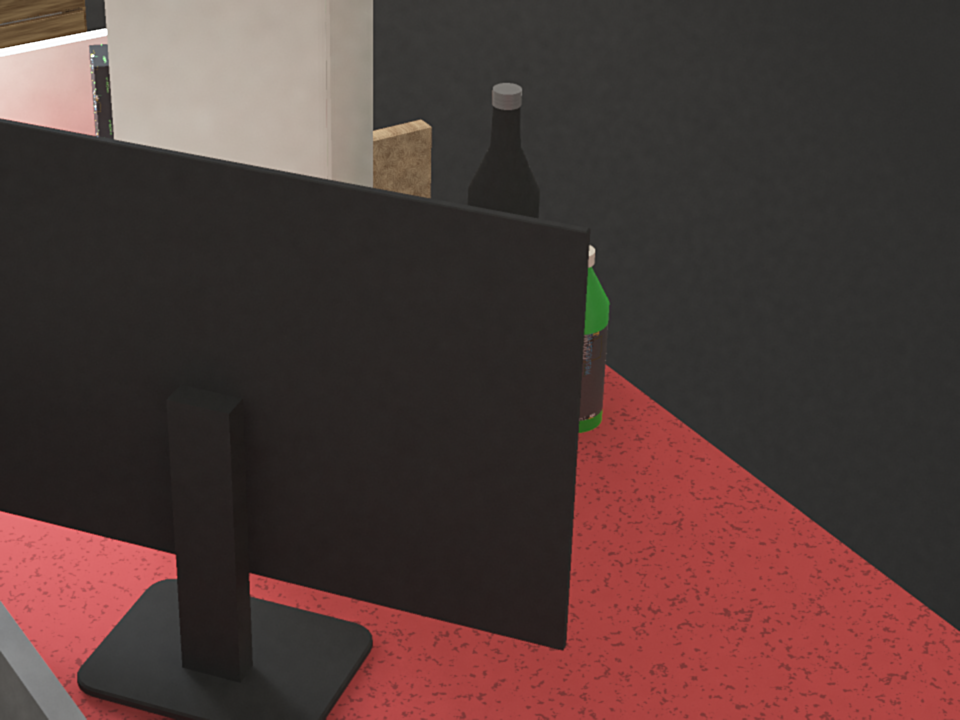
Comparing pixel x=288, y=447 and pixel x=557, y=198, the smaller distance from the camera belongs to pixel x=288, y=447.
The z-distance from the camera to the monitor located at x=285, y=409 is 5 feet.
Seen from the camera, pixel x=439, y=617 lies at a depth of 6 feet.
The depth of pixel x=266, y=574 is 6 feet.
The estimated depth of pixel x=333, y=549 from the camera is 6 feet.
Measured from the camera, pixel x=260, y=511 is 6 feet away.
